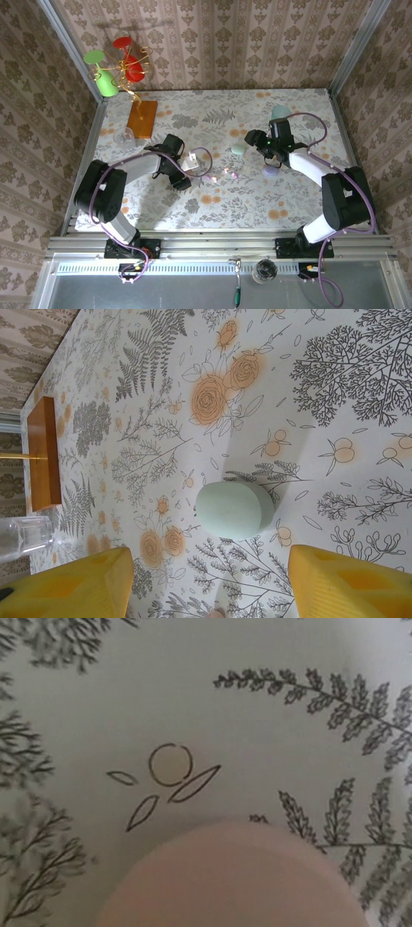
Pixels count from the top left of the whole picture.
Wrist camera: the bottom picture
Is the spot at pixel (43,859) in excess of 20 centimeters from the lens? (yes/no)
No
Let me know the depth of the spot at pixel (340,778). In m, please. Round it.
0.09 meters.
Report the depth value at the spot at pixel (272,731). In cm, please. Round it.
It's roughly 10 centimeters from the lens.
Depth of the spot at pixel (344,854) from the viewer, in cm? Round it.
It's 10 centimeters away.
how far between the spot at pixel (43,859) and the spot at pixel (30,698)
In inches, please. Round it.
Around 1 inch, point to point.
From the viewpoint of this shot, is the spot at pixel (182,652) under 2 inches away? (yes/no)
No
